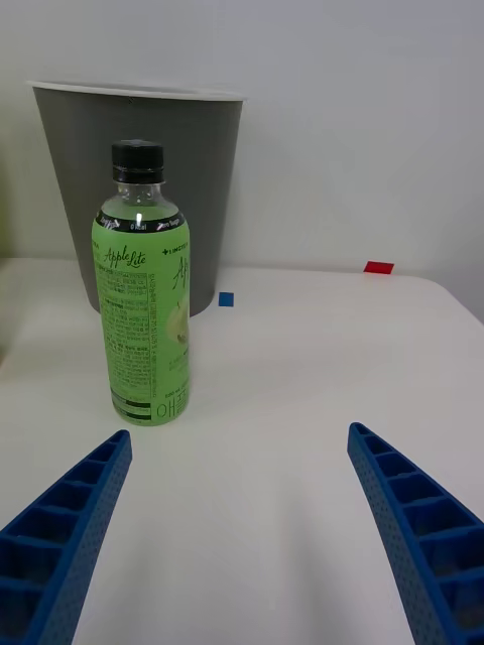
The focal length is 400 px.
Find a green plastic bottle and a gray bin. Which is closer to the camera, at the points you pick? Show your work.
Green plastic bottle: pixel (144, 292), depth ≈ 25.0 cm
Gray bin: pixel (199, 181), depth ≈ 37.6 cm
Comparison: 25.0 < 37.6
Closer to the camera: green plastic bottle
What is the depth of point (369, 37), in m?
0.453
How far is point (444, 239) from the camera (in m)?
0.599
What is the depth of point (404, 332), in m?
0.478
